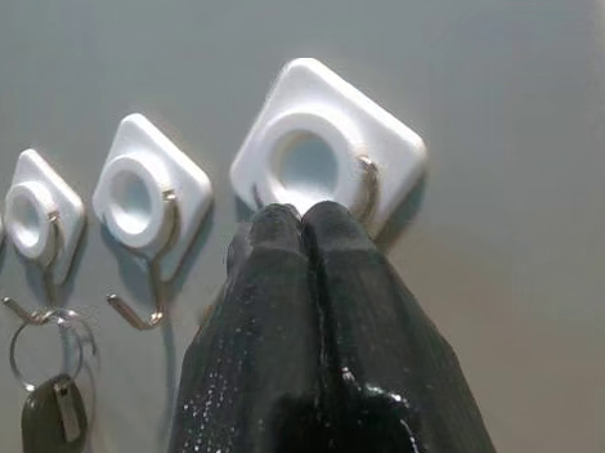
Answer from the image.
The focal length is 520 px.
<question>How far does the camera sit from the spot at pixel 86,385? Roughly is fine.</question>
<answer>19 cm</answer>
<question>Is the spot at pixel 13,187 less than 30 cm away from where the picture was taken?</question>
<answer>yes</answer>
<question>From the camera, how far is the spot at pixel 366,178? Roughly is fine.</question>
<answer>11 cm</answer>
